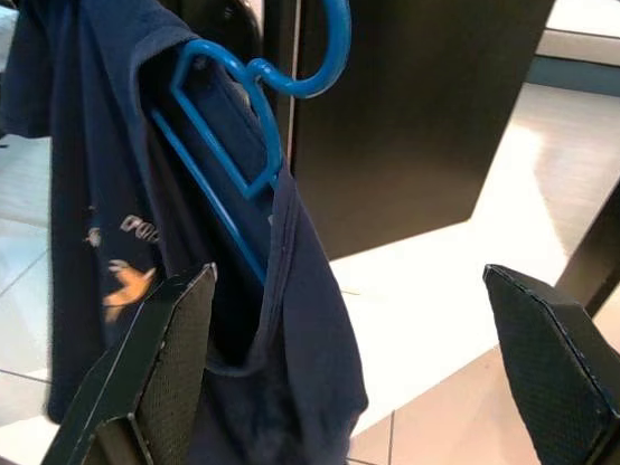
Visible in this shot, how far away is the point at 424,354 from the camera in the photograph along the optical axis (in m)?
1.03

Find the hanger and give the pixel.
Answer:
(250, 100)

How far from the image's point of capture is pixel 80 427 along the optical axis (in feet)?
0.22

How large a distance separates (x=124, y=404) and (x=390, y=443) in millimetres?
974

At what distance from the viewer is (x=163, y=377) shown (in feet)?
0.26

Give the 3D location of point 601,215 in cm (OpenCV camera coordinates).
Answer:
(57.6, -3.4, 88.7)

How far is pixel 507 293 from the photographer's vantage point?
0.10m

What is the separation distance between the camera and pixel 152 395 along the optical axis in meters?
0.07

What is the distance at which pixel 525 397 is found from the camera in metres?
0.09

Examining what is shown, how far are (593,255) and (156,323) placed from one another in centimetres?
101.0

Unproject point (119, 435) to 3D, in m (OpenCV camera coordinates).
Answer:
(-0.028, 0.030, 0.069)

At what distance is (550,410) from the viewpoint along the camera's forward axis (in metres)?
0.08

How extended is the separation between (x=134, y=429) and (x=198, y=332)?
3.1 cm

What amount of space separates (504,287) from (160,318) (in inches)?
2.90

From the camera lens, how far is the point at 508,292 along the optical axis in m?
0.10
